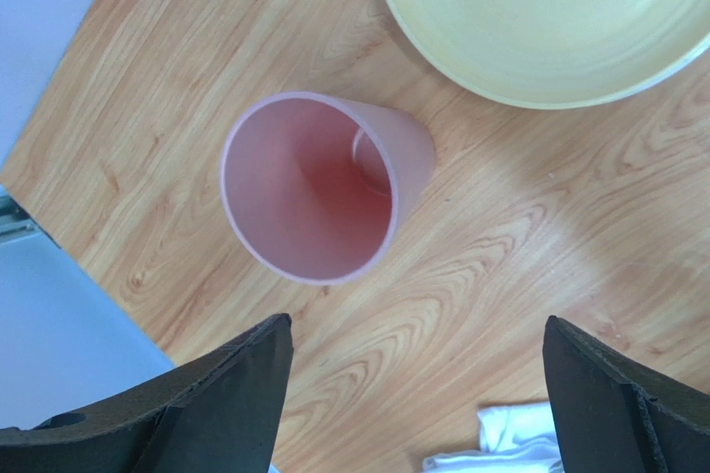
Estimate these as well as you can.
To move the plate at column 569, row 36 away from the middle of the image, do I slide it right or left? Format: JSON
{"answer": "right"}

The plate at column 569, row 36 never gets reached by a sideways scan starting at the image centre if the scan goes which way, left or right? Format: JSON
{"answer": "left"}

